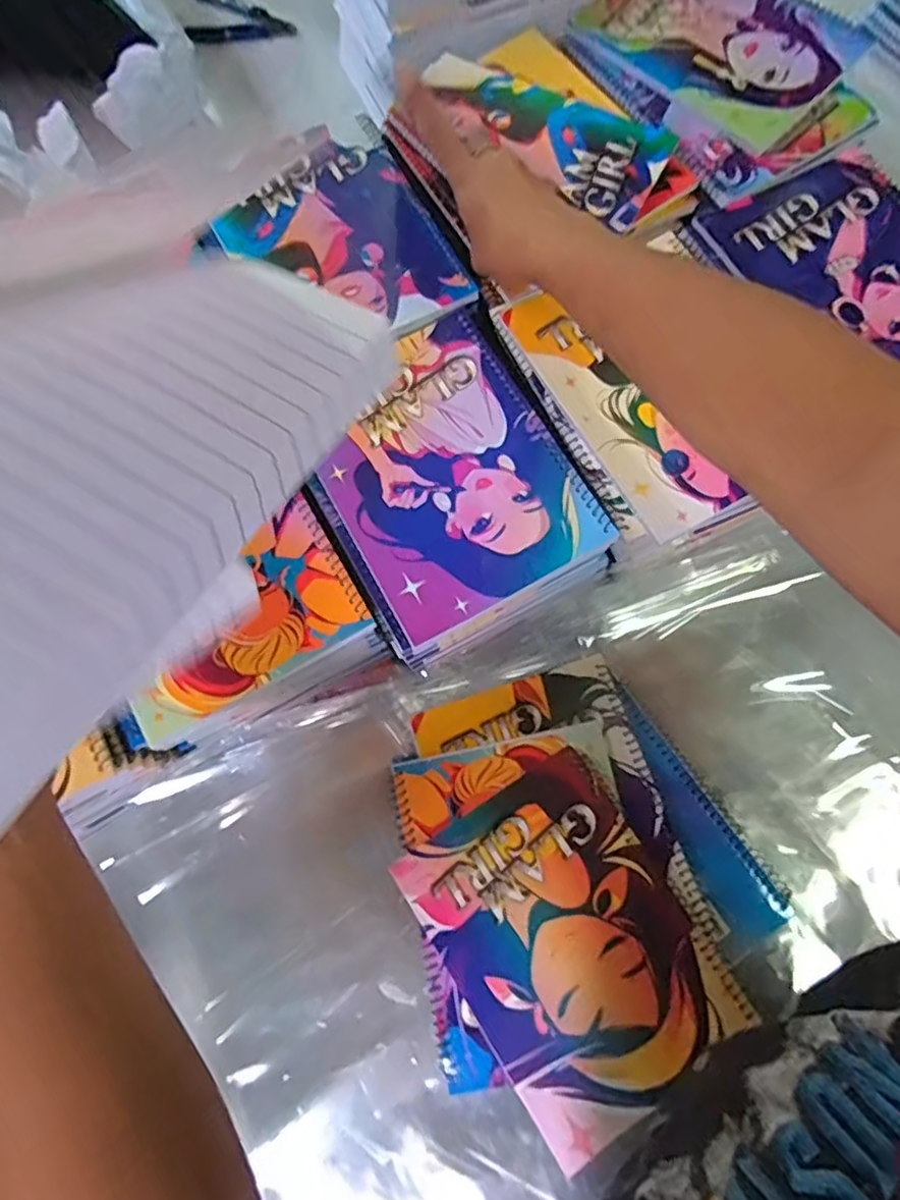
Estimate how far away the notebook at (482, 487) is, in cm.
42.0
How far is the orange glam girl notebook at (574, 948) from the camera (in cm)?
40.4
